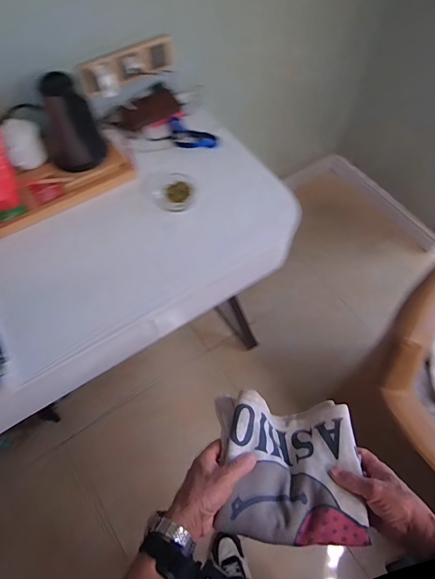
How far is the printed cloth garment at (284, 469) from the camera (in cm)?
58.8
